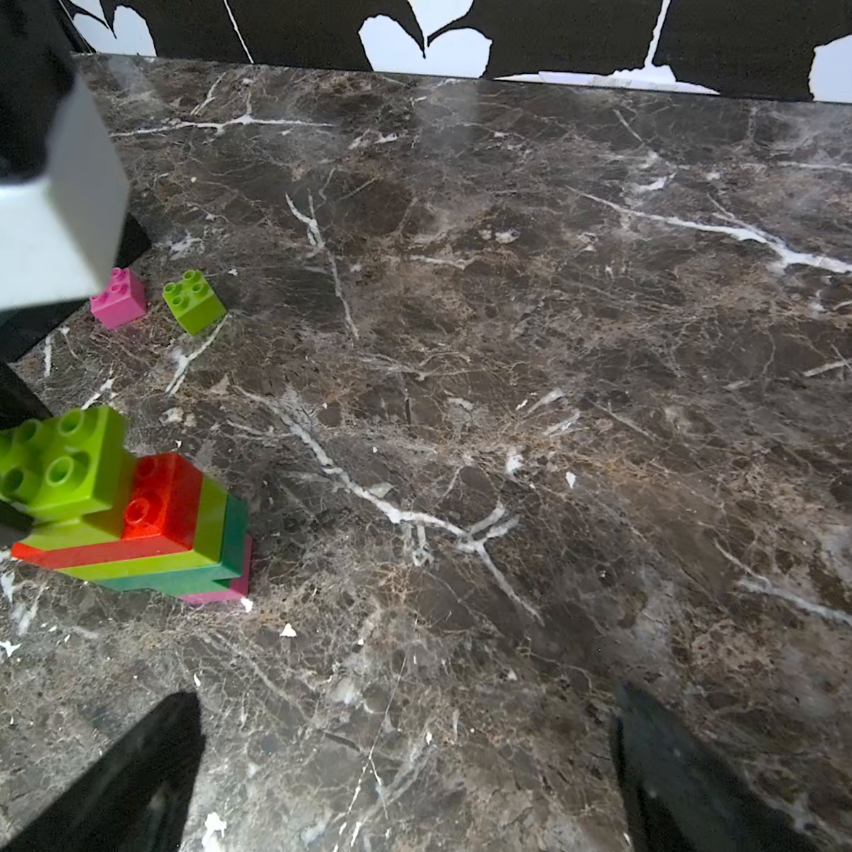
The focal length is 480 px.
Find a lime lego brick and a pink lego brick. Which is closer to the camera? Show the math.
Lime lego brick: at (55, 466), depth ≈ 14.9 cm
Pink lego brick: at (117, 306), depth ≈ 35.7 cm
Depths: 14.9 < 35.7
Closer to the camera: lime lego brick
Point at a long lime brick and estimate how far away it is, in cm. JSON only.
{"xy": [206, 557], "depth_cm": 19.5}
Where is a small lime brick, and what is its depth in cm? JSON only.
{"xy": [197, 309], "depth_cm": 34.0}
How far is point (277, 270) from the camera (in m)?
0.366
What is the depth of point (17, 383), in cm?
15.4
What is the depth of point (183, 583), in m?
0.220
